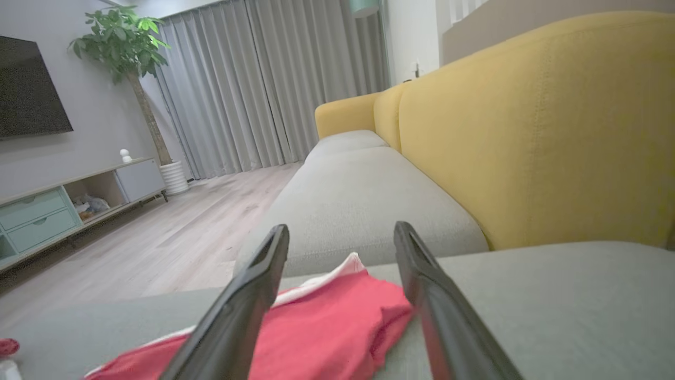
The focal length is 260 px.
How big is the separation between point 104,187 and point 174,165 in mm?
796

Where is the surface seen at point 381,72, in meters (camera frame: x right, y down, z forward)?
(0.534, -1.729, 3.228)

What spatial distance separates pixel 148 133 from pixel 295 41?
206.9 centimetres

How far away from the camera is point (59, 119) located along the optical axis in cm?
201.5

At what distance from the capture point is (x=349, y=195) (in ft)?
2.348

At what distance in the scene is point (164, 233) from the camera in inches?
72.28

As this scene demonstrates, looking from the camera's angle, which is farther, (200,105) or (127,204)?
(200,105)

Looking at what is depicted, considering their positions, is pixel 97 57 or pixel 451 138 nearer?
pixel 451 138

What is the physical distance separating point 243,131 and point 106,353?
3.579 metres

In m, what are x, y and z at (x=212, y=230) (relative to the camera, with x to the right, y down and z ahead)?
(-0.830, 0.126, 1.721)

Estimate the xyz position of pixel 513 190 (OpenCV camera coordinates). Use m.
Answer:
(0.317, -0.038, 0.466)

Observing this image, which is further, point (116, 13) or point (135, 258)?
point (116, 13)

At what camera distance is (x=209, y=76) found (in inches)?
128.86

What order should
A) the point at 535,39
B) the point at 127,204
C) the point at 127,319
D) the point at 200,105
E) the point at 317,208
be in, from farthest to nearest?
the point at 200,105
the point at 127,204
the point at 317,208
the point at 535,39
the point at 127,319

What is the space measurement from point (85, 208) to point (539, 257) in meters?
2.884

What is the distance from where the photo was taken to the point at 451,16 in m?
1.398

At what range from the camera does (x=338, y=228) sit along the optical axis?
0.574 m

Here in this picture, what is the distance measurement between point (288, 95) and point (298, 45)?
1.927 feet

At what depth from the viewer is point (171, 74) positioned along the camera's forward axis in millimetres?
3274

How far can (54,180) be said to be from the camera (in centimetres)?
199.3

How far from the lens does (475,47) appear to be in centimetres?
111.7

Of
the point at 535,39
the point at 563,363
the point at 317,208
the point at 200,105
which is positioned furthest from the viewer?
the point at 200,105

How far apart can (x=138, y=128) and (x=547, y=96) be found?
3.707 metres
